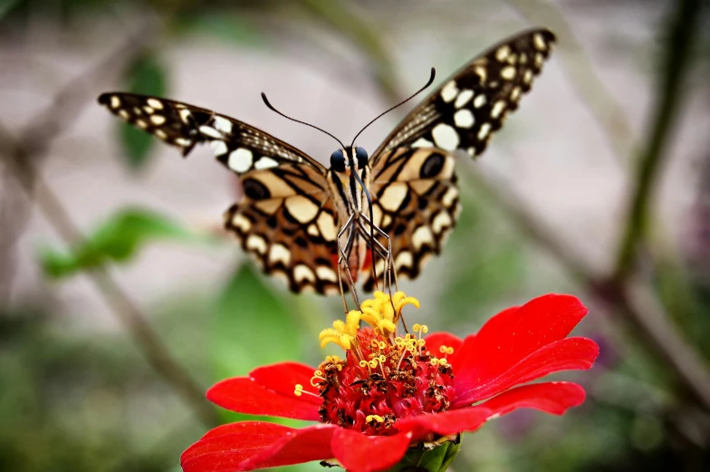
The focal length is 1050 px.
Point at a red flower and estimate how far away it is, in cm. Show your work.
Location: (398, 387)
Opposite edges: (185, 452), (590, 340)
Span in pixels = √((590 − 185)² + (452 − 340)²) = 420 px
Real span ≈ 6.1 cm
Distance from the camera = focal length × real span ÷ span in pixels = 1050 × 6.1 ÷ 420 = 15.2 cm
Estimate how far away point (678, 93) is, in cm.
20.6
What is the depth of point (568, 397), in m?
0.130
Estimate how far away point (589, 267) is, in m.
0.234
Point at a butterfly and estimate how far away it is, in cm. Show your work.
Location: (333, 196)
Opposite edges: (225, 214), (529, 87)
Span in pixels = √((529 − 225)² + (214 − 87)²) = 329 px
Real span ≈ 6.0 cm
Distance from the camera = focal length × real span ÷ span in pixels = 1050 × 6.0 ÷ 329 = 19.1 cm
